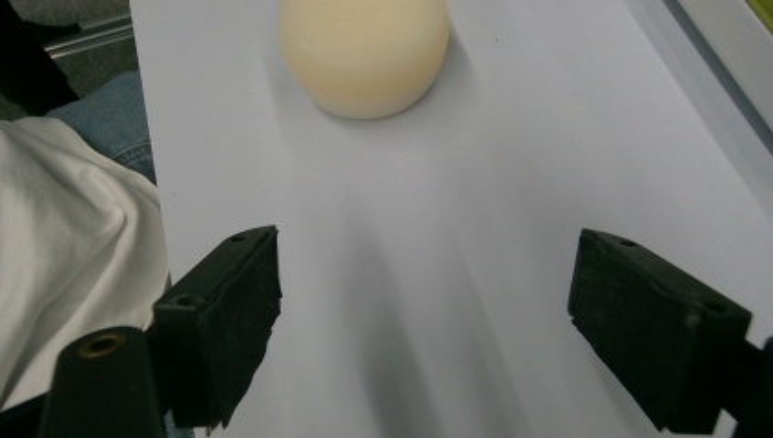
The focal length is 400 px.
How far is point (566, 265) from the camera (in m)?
0.143
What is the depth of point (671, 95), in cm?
16.3
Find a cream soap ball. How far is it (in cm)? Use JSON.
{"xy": [363, 46], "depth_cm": 13.4}
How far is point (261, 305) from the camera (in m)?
0.077
